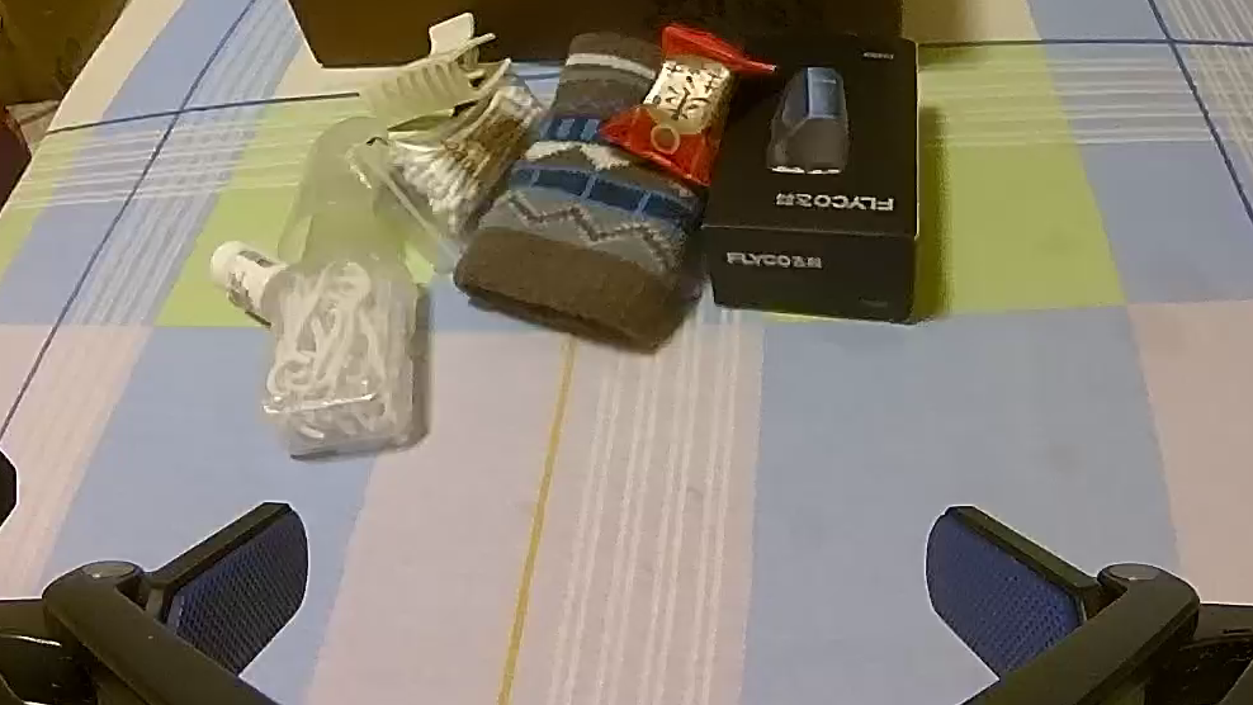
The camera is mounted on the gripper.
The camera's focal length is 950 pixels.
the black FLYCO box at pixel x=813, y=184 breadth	7.8 centimetres.
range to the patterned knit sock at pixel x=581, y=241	37.0 centimetres.
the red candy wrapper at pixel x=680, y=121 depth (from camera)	37.0 centimetres.
